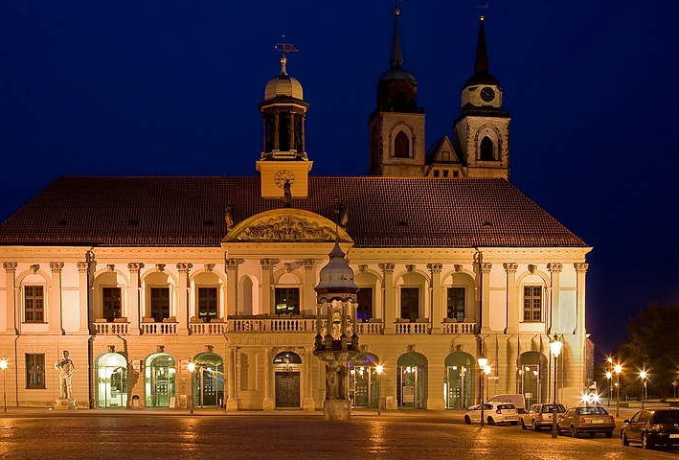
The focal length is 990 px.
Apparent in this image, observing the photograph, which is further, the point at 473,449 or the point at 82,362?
the point at 82,362

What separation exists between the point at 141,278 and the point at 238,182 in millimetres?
8943

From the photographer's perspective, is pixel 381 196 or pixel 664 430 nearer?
pixel 664 430

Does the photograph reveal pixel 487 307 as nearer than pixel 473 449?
No

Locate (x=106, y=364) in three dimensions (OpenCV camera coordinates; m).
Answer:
(-13.56, 7.85, 57.25)

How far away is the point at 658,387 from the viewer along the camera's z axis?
264ft

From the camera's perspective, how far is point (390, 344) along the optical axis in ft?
190

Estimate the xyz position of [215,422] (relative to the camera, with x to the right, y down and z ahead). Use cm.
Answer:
(-535, 824, 4248)

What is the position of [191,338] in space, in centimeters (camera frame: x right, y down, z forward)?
(-864, 633, 5734)

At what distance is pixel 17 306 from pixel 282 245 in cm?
1567

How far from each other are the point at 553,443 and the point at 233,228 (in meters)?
29.3

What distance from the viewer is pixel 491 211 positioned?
60.3 meters

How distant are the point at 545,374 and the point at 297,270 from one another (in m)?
15.7

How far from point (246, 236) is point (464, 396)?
51.8ft

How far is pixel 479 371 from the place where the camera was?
5795cm

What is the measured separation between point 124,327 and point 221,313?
223 inches

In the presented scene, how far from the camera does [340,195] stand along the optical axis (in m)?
61.4

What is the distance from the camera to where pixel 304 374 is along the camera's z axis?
5579cm

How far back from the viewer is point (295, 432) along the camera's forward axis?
34861 millimetres

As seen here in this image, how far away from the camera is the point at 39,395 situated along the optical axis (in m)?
56.2

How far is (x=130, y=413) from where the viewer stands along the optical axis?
168 feet
